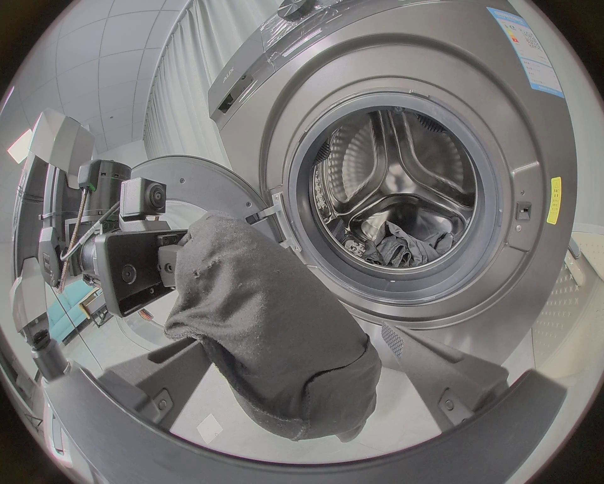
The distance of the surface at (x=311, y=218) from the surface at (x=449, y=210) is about 398 mm.
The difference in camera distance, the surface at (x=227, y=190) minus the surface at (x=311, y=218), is -67 mm.
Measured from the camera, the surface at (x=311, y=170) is 295 mm away.
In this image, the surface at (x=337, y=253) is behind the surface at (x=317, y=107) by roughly 176 mm.
